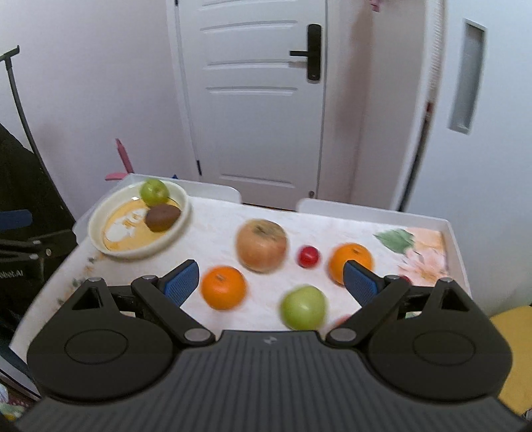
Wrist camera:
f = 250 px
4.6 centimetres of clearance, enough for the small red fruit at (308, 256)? Yes
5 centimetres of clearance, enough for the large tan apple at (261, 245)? No
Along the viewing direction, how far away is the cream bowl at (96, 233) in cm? Depth: 37.3 centimetres.
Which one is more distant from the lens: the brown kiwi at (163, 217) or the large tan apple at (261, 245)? That would be the brown kiwi.
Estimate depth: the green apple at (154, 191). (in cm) Roughly 42.6 centimetres from the viewpoint.
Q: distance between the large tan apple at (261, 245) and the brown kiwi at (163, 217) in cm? Close to 18.3 centimetres.
